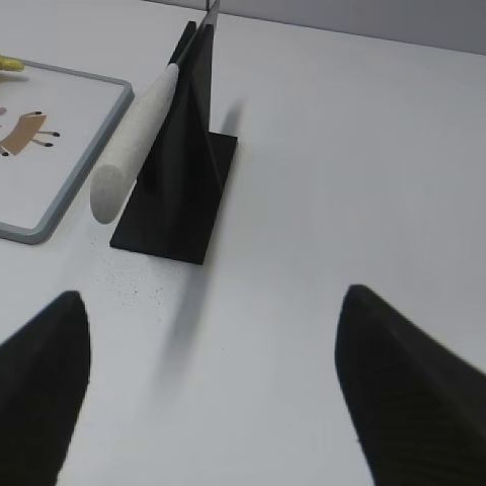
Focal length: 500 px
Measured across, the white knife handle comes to 0.02 m.
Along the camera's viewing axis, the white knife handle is 0.26 m out.
